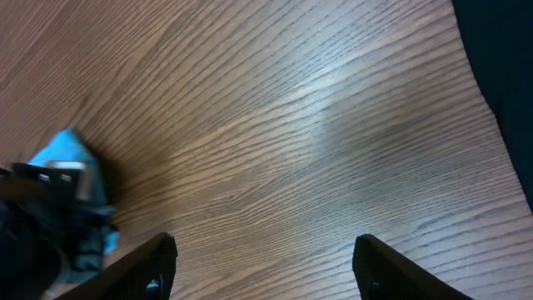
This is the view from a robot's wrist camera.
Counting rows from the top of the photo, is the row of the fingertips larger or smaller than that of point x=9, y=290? smaller
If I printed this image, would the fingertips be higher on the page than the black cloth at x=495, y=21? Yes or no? no
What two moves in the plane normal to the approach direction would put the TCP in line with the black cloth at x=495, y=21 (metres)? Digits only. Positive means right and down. [+0.165, -0.075]
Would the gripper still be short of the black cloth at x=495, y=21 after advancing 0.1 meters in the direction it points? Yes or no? yes
